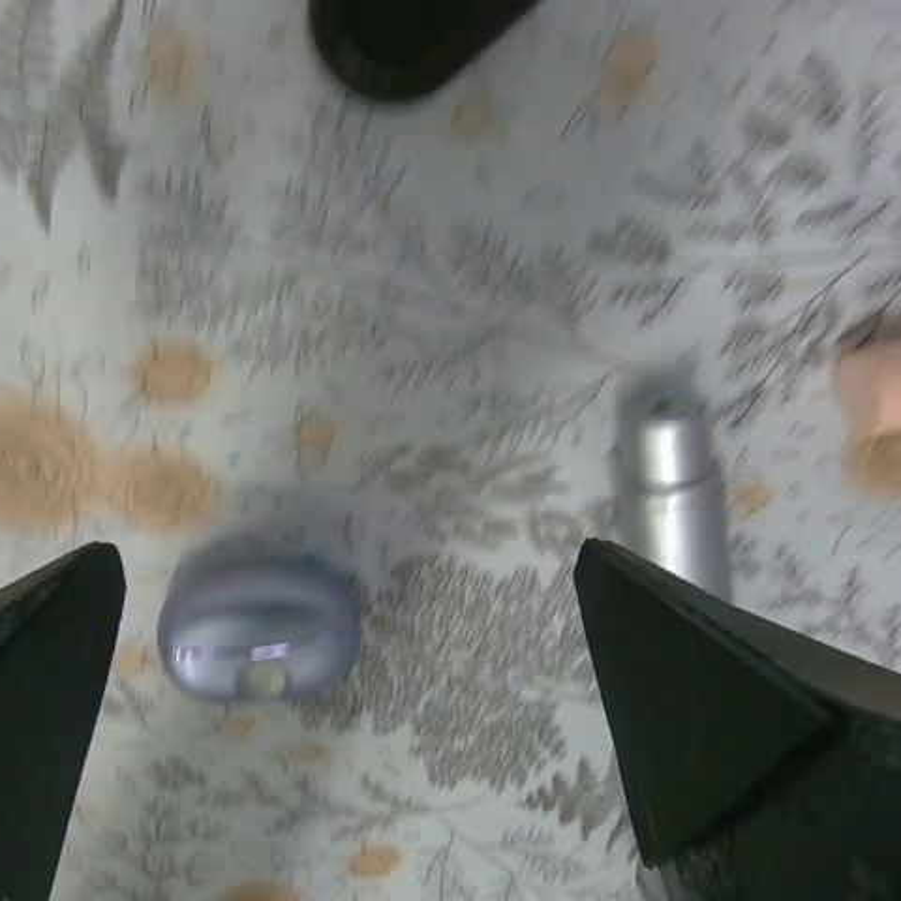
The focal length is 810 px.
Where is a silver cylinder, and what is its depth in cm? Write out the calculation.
Position in the image: (669, 473)
Edges: (619, 493), (724, 486)
Apparent size = √((724 - 619)² + (493 - 486)²) = 105 px
Physical size ≈ 2.9 cm
Distance = focal length · physical size / apparent size = 810 · 2.9 / 105 = 22.4 cm
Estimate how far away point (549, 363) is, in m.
0.241
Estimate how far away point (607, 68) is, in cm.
20.7
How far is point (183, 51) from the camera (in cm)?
19.9
